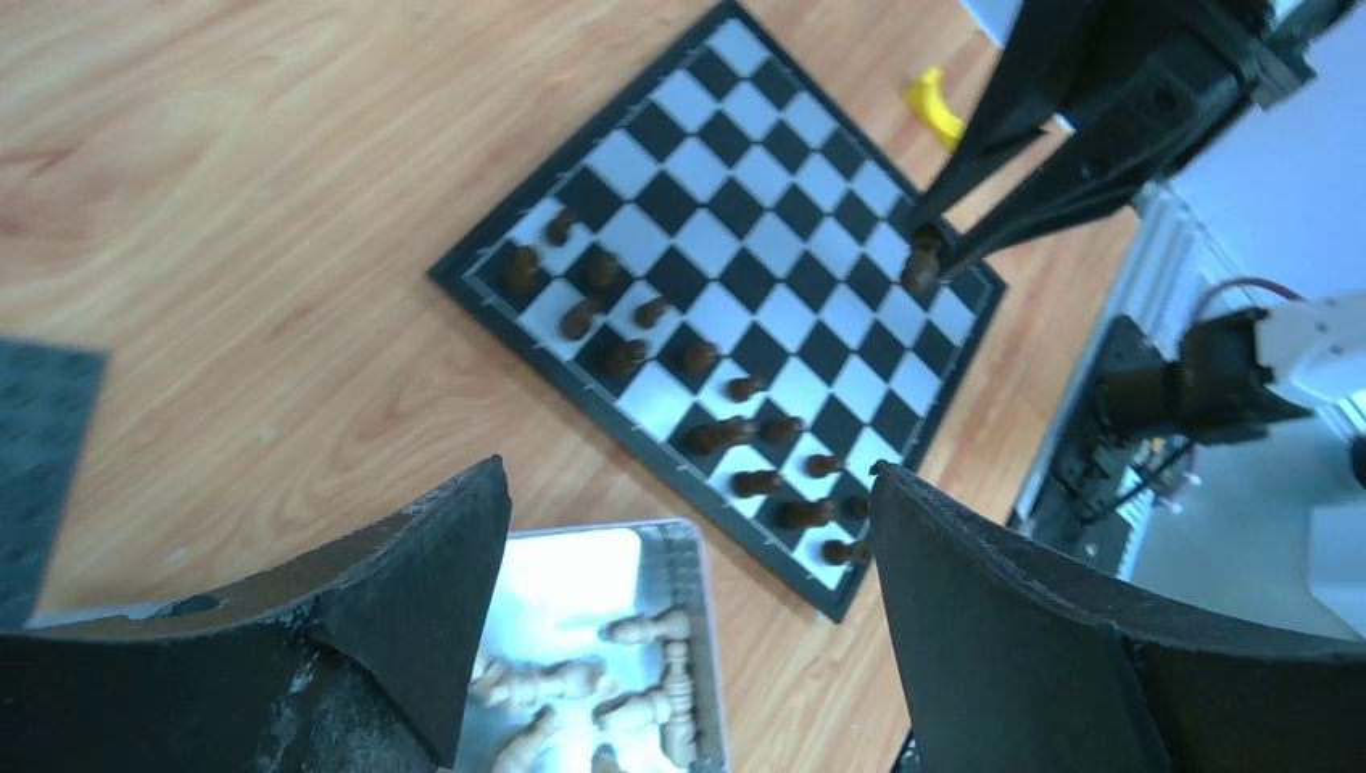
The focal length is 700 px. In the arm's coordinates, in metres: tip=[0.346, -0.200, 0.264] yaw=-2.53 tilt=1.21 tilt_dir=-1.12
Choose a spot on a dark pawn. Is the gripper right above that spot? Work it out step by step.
Dark pawn: at (841, 554)
Where the gripper would land: (505, 545)
Offset right in the picture ≈ 0.199 m
Offset up in the picture ≈ 0.001 m
Picture right, in the arm's axes = (cos(yaw), sin(yaw)) = (cos(-2.53), sin(-2.53)) = (-0.819, -0.574)
Picture up, in the arm's axes = (-sin(yaw), cos(yaw)) = (0.574, -0.819)
Move = offset right * picture right + offset up * picture up = 0.199 * (-0.819, -0.574) + 0.001 * (0.574, -0.819) = (-0.162, -0.115) m
Target = tip + move = (0.346, -0.200) + (-0.162, -0.115) = (0.184, -0.315) m
Distance to move = sqrt((-0.162)^2 + (-0.115)^2) = 0.199 m
Lined up (within 0.02 m)? 0.199 >= 0.02, so no
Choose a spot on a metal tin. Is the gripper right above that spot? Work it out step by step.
Metal tin: at (595, 575)
Where the gripper would land: (505, 545)
Offset right in the picture ≈ 0.050 m
Offset up in the picture ≈ -0.014 m
Picture right, in the arm's axes = (cos(yaw), sin(yaw)) = (cos(-2.53), sin(-2.53)) = (-0.819, -0.574)
Picture up, in the arm's axes = (-sin(yaw), cos(yaw)) = (0.574, -0.819)
Move = offset right * picture right + offset up * picture up = 0.050 * (-0.819, -0.574) + (-0.014) * (0.574, -0.819) = (-0.049, -0.017) m
Target = tip + move = (0.346, -0.200) + (-0.049, -0.017) = (0.297, -0.217) m
Distance to move = sqrt((-0.049)^2 + (-0.017)^2) = 0.052 m
Lined up (within 0.02 m)? 0.052 >= 0.02, so no
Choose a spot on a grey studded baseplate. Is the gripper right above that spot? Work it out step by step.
Grey studded baseplate: at (49, 374)
Where the gripper would land: (505, 545)
Offset right in the picture ≈ -0.202 m
Offset up in the picture ≈ 0.064 m
Picture right, in the arm's axes = (cos(yaw), sin(yaw)) = (cos(-2.53), sin(-2.53)) = (-0.819, -0.574)
Picture up, in the arm's axes = (-sin(yaw), cos(yaw)) = (0.574, -0.819)
Move = offset right * picture right + offset up * picture up = -0.202 * (-0.819, -0.574) + 0.064 * (0.574, -0.819) = (0.202, 0.064) m
Target = tip + move = (0.346, -0.200) + (0.202, 0.064) = (0.548, -0.136) m
Distance to move = sqrt(0.202^2 + 0.064^2) = 0.212 m
Lined up (within 0.02 m)? 0.212 >= 0.02, so no
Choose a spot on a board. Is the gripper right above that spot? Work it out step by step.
Board: at (727, 186)
Where the gripper would land: (505, 545)
Offset right in the picture ≈ 0.120 m
Offset up in the picture ≈ 0.238 m
Picture right, in the arm's axes = (cos(yaw), sin(yaw)) = (cos(-2.53), sin(-2.53)) = (-0.819, -0.574)
Picture up, in the arm's axes = (-sin(yaw), cos(yaw)) = (0.574, -0.819)
Move = offset right * picture right + offset up * picture up = 0.120 * (-0.819, -0.574) + 0.238 * (0.574, -0.819) = (0.038, -0.264) m
Target = tip + move = (0.346, -0.200) + (0.038, -0.264) = (0.384, -0.464) m
Distance to move = sqrt(0.038^2 + (-0.264)^2) = 0.267 m
Lined up (within 0.02 m)? 0.267 >= 0.02, so no
